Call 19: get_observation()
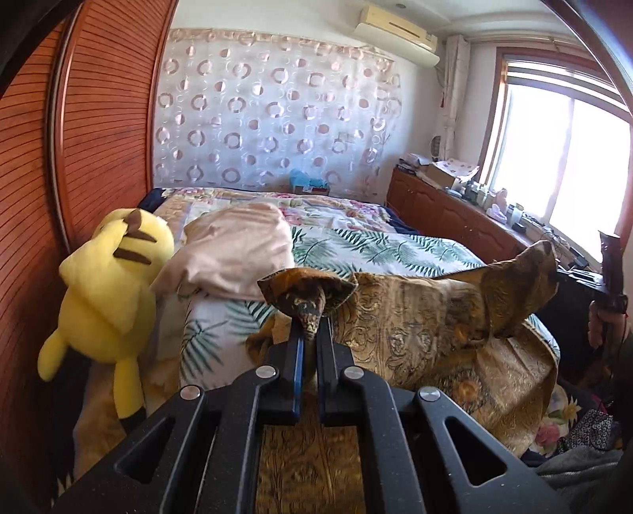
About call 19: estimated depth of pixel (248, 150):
1.849 m
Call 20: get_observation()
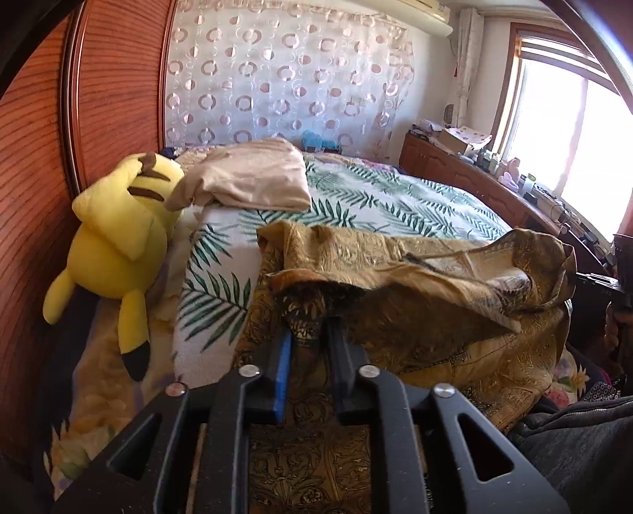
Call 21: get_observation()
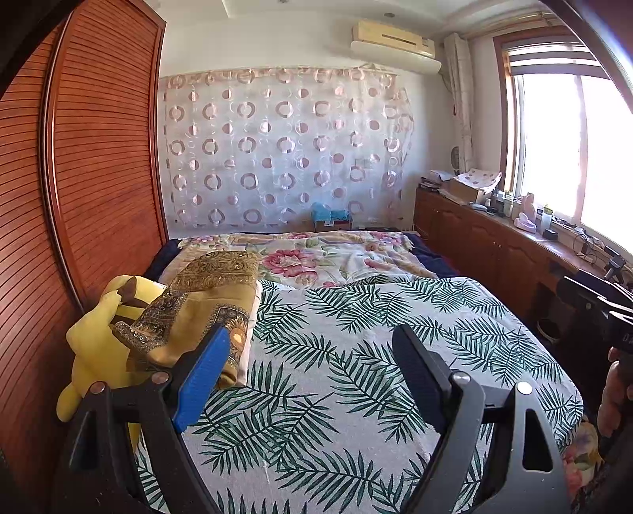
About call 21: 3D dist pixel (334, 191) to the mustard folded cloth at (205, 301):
1.926 m
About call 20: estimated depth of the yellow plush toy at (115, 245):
0.305 m
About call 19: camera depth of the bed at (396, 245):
0.521 m
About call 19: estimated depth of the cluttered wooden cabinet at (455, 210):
1.564 m
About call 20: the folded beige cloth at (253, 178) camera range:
0.305 m
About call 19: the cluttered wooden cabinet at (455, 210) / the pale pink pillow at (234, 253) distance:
1.763 m
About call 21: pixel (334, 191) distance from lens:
2.071 m
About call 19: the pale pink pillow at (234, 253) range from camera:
0.323 m
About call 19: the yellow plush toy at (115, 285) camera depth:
0.315 m
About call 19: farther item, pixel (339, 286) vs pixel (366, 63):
pixel (366, 63)
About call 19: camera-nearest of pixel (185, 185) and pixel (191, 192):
pixel (191, 192)
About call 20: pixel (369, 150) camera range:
2.107 m
